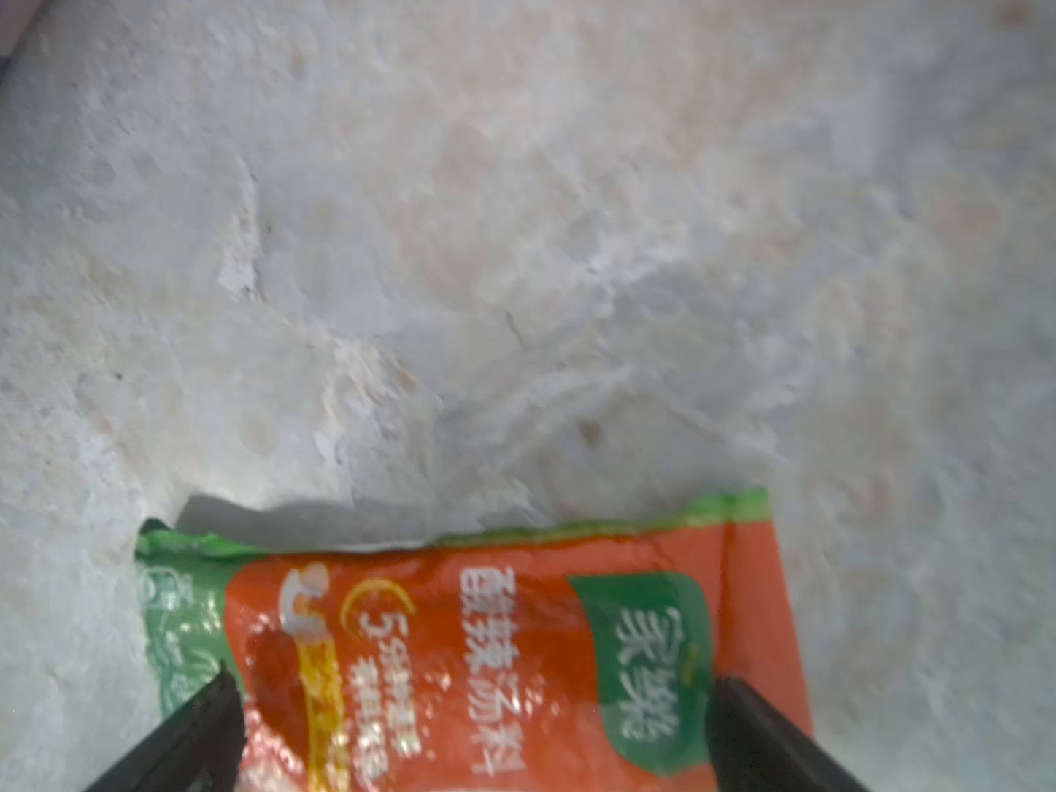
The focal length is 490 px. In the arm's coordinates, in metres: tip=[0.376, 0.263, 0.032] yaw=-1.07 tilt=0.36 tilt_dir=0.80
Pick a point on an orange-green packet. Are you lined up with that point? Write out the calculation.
Orange-green packet: at (473, 681)
Going straight down, the gripper lands at: (473, 700)
Gap right in the picture: about 0.000 m
Gap up in the picture: about 0.004 m
Picture right, in the arm's axes = (cos(yaw), sin(yaw)) = (cos(-1.07), sin(-1.07)) = (0.480, -0.877)
Picture up, in the arm's axes = (-sin(yaw), cos(yaw)) = (0.877, 0.480)
Move = gap right * picture right + gap up * picture up = 0.000 * (0.480, -0.877) + 0.004 * (0.877, 0.480) = (0.004, 0.002) m
Target = tip + move = (0.376, 0.263) + (0.004, 0.002) = (0.380, 0.265) m
Distance to move = sqrt(0.004^2 + 0.002^2) = 0.004 m
Lined up (within 0.02 m)? 0.004 < 0.02, so yes
